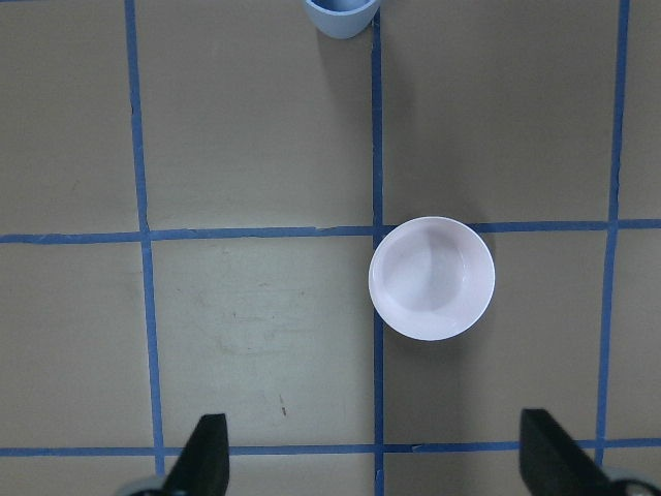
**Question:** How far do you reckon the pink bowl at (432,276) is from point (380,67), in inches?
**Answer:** Approximately 8.4 inches

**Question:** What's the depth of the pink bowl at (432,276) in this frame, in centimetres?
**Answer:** Approximately 49.8 centimetres

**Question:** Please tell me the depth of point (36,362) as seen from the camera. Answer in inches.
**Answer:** Approximately 20.4 inches

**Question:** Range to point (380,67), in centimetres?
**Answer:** Approximately 47.1 centimetres

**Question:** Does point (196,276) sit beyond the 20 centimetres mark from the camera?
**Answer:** Yep

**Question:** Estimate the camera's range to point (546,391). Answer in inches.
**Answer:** Approximately 20.4 inches

